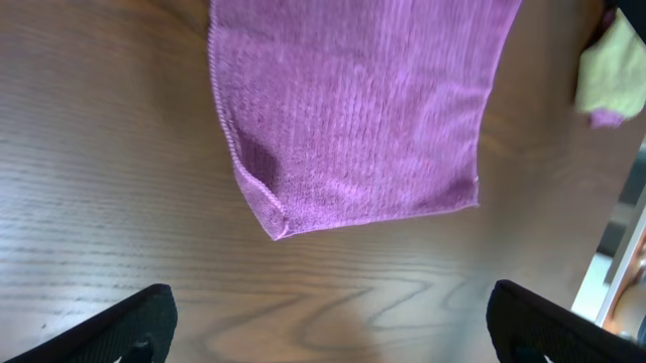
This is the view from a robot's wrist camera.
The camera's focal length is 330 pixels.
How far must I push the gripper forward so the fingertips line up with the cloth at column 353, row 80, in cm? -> Roughly 20.8 cm.
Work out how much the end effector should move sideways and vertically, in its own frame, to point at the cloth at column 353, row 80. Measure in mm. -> 23 mm to the right and 29 mm up.
